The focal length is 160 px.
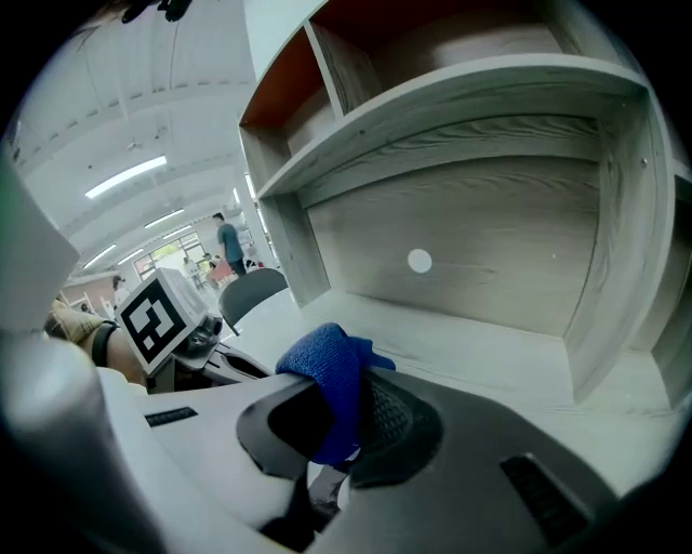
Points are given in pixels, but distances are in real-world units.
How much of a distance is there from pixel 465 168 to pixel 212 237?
187.83 inches

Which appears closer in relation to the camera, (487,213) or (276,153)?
(487,213)

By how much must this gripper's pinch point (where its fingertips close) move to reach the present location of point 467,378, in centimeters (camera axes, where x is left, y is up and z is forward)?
(-18.1, -8.8, 7.3)

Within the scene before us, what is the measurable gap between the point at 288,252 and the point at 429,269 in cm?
36.0

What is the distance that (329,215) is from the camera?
1.355 feet

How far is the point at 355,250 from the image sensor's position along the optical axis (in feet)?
1.358

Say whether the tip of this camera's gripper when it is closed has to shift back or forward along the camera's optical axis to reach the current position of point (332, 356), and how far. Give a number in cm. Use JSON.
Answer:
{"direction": "back", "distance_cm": 2.0}

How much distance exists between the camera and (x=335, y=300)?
1.587 ft

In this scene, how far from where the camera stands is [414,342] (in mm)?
271

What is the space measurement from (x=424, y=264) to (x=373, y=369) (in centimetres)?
26.9

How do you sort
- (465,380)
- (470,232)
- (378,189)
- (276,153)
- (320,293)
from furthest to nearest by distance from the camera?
(320,293) → (276,153) → (378,189) → (470,232) → (465,380)

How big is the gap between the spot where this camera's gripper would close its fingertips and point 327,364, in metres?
0.026

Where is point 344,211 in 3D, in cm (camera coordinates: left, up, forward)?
(0.3, 16.4, 37.5)

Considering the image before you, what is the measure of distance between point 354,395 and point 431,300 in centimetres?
30.1

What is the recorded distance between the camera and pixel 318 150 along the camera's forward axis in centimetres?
19.5

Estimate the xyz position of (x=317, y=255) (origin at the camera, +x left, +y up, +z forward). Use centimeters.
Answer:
(9.1, 7.5, 51.1)

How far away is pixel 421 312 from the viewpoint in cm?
33.8

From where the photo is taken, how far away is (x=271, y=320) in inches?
18.23

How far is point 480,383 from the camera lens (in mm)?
164

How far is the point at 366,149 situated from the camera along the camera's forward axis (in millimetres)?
231

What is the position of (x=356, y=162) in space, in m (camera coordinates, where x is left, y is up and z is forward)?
(-0.020, 0.222, 0.271)

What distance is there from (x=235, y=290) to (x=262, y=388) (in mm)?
888

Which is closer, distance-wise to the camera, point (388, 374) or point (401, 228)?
point (388, 374)

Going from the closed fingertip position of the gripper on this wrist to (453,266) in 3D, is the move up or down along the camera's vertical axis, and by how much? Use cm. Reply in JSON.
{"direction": "up", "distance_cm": 7.6}

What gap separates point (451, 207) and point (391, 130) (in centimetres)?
14.6

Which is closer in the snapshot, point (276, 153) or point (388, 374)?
point (388, 374)

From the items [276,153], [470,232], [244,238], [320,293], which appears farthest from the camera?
[244,238]
